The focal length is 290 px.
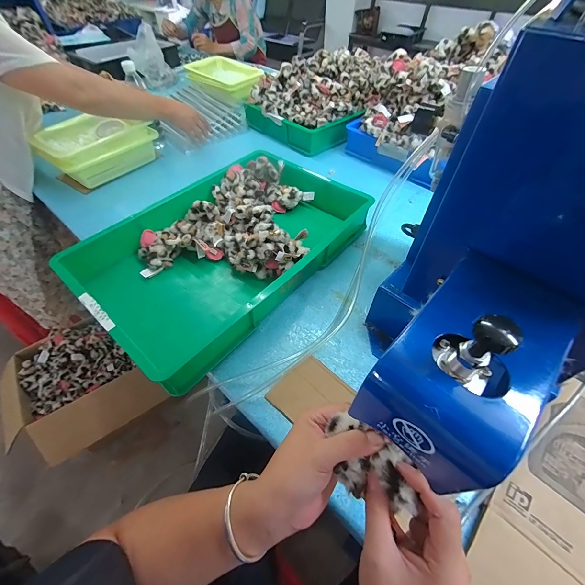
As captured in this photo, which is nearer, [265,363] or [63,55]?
[265,363]

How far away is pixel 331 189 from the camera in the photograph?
687mm

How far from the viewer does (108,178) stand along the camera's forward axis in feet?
2.75

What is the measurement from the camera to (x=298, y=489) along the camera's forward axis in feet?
0.80

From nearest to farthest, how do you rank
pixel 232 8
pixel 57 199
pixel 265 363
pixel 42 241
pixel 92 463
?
pixel 265 363
pixel 57 199
pixel 42 241
pixel 92 463
pixel 232 8

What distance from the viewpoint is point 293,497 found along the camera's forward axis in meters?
0.24

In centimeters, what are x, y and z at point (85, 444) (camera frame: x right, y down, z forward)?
(-62.5, 46.2, 87.6)

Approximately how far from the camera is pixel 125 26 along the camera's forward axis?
1.91m

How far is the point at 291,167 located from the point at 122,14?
87.33 inches

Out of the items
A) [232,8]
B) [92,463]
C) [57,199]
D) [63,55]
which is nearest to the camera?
[57,199]

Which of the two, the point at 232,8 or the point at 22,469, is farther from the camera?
the point at 232,8

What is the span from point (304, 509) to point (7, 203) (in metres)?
1.11

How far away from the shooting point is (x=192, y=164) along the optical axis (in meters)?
0.98

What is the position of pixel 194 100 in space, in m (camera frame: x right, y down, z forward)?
(-0.394, -0.769, 1.161)

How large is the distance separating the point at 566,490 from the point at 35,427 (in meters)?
1.18

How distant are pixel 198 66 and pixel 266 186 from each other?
0.95 meters

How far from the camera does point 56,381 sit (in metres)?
0.92

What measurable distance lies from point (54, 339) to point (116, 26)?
83.83 inches

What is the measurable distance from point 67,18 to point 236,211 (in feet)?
7.59

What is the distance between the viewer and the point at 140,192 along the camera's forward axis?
0.92 meters

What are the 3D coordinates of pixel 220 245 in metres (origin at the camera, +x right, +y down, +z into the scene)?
(-0.152, -0.100, 0.615)

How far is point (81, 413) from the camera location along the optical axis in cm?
87.9
